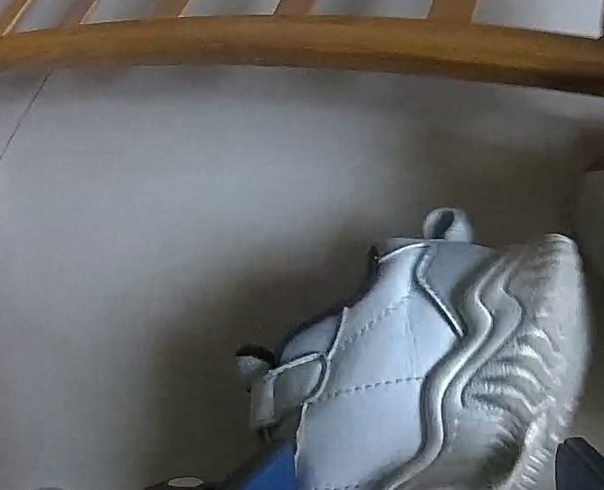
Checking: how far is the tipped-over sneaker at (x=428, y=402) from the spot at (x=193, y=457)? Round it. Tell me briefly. Somewhere around 0.13 meters.
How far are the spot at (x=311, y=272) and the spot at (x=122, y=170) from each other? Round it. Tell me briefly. Roughly 0.13 meters in a straight line.
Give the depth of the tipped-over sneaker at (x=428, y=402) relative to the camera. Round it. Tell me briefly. The tipped-over sneaker at (x=428, y=402) sits about 0.13 meters away.
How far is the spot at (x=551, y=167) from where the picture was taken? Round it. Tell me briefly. Approximately 0.24 meters.
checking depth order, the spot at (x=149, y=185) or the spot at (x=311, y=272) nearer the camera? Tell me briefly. I'd say the spot at (x=311, y=272).
